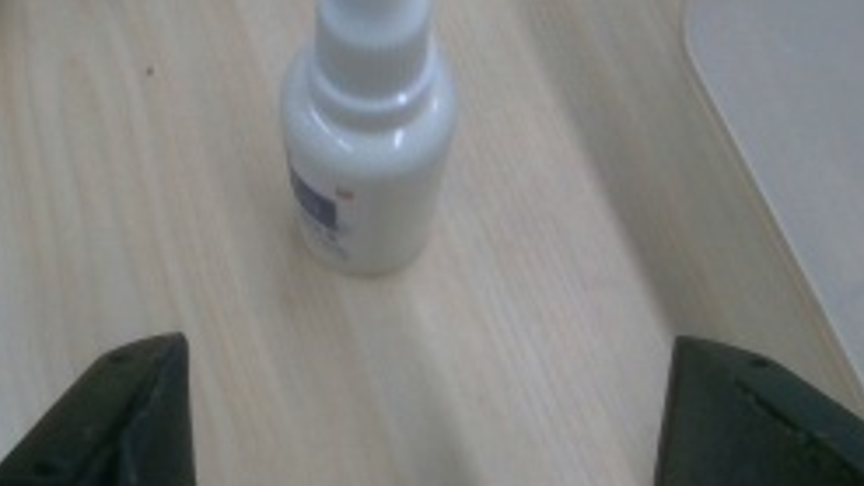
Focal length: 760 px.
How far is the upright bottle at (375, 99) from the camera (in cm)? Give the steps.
Actual size ≈ 3.0 cm
Opposite edges: (281, 99), (452, 99)
Apparent size = 452 - 281 = 171 px
Depth = focal length · actual size / apparent size = 760 · 3.0 / 171 = 13.3 cm
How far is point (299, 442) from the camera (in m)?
0.17
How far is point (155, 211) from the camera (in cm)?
17.8
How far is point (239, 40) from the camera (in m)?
0.19
